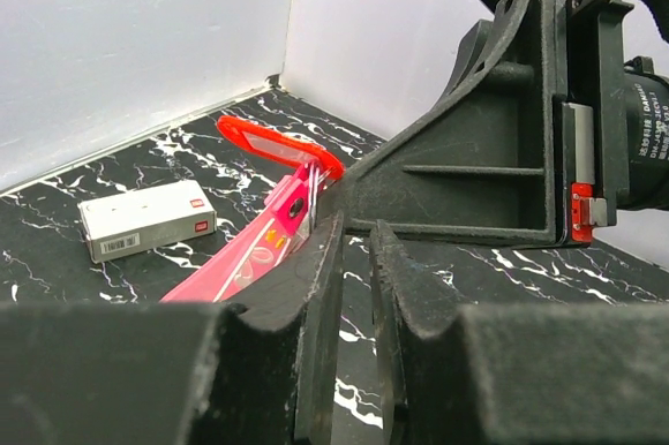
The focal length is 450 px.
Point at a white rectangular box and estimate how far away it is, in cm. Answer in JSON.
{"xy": [129, 223], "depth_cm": 41.3}
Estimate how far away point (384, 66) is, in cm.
72.8
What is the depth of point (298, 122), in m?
0.71
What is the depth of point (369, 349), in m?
0.39
